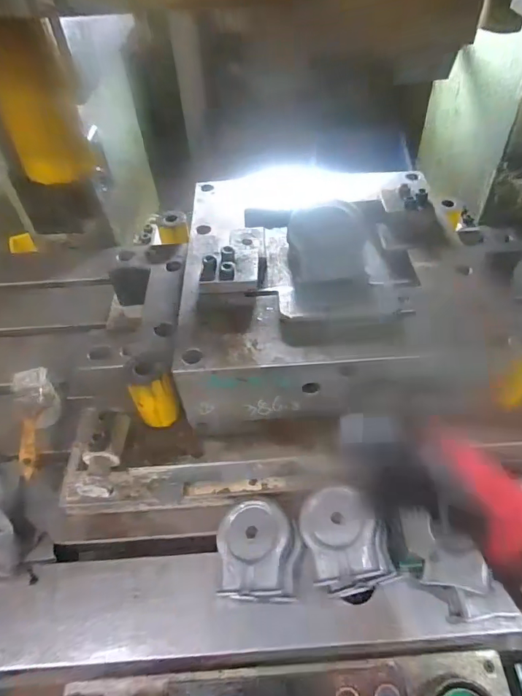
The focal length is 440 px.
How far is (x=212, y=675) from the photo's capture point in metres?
0.56

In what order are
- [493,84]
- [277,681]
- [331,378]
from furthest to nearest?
1. [493,84]
2. [277,681]
3. [331,378]

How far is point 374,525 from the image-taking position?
21.50 inches

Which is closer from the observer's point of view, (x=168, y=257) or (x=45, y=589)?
(x=45, y=589)

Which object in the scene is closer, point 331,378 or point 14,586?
point 331,378

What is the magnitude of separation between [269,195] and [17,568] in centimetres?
64.0

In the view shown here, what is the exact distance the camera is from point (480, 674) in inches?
21.49

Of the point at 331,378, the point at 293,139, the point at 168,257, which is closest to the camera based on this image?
the point at 331,378

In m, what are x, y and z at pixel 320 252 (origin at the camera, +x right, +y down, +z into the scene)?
(0.075, -0.121, 0.549)

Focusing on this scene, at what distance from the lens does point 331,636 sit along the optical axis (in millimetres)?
573

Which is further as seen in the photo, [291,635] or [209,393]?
[291,635]

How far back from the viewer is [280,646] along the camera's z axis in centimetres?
57.1

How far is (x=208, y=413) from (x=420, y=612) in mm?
365

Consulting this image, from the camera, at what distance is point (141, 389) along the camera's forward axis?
1.736 ft

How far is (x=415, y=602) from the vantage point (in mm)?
554

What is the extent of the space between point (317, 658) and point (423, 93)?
1495mm

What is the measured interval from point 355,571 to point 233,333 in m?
0.32

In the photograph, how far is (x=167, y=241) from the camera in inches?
28.94

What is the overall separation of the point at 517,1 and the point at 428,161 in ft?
2.95

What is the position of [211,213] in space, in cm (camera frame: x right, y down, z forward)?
(-7.5, -20.5, 66.6)

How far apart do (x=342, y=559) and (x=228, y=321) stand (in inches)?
12.74

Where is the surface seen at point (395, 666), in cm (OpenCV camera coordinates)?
(17.0, 40.1, 55.5)

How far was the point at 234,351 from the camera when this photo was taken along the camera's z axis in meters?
0.49
